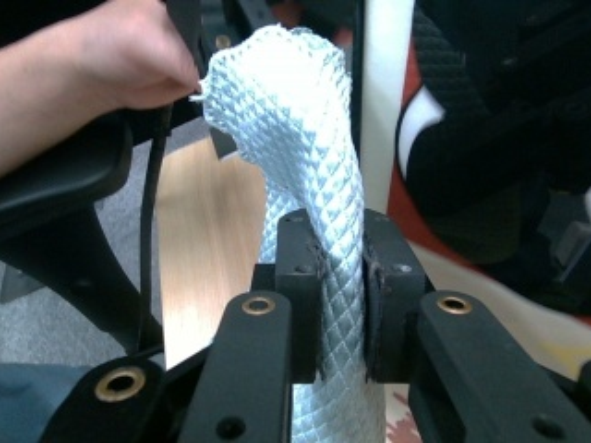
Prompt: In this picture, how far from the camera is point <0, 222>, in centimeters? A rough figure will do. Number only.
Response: 26

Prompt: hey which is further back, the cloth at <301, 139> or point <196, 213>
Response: point <196, 213>

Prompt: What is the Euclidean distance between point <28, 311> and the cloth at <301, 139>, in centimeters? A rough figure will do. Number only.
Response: 137

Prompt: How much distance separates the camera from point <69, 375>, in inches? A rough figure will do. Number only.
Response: 12

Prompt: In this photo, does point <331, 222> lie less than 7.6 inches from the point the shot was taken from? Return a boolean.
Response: True

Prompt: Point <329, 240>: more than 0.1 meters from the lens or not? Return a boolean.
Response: False

